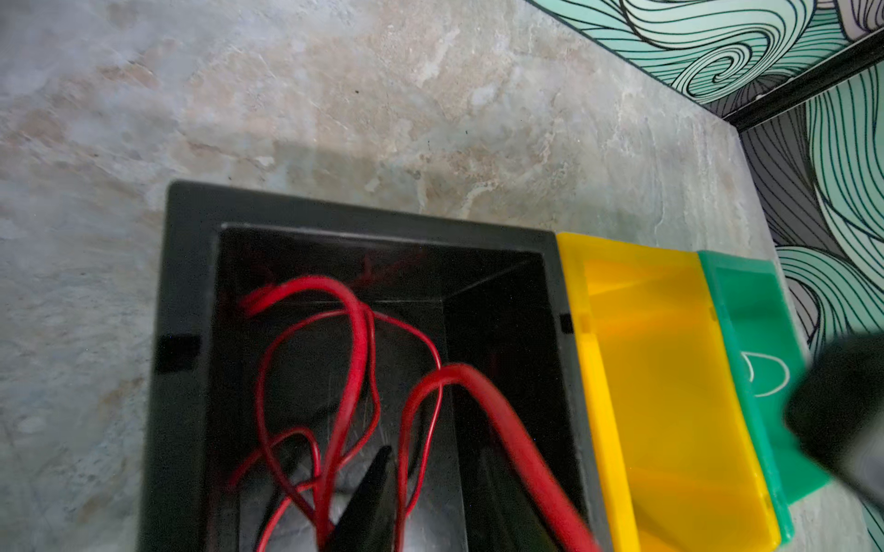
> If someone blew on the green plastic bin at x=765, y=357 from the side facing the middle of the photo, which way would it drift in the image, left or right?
Right.
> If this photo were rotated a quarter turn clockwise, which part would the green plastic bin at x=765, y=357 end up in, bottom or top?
Bottom.
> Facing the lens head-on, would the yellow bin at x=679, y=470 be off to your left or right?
Left.
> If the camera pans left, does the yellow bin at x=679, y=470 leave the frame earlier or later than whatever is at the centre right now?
Earlier.
